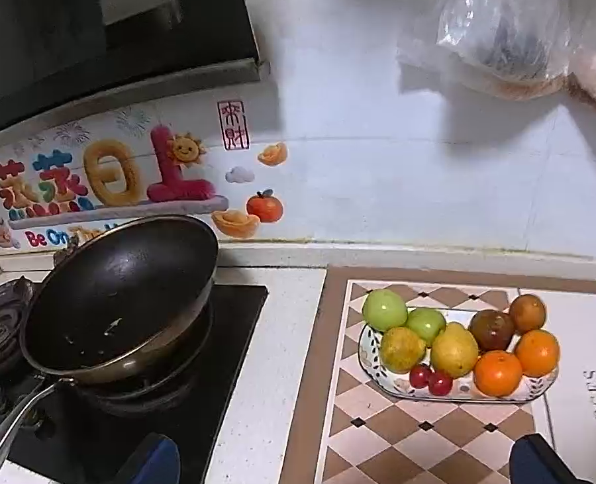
Operator: Checking: how far is the fruit plate located at (x=472, y=395) from my camera right now?
a. 50.9 in
b. 29.9 in
c. 17.5 in
d. 86.7 in
Robot: c.
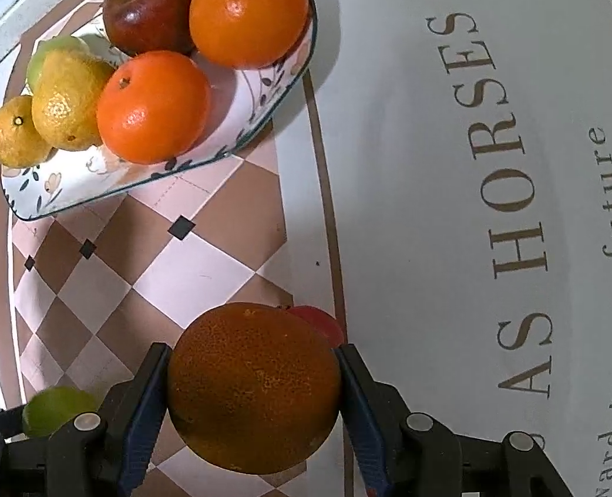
Operator: Checking: how far is the table mat located at (x=460, y=223) from my camera right now?
a. 6.1 in
b. 10.9 in
Robot: a.
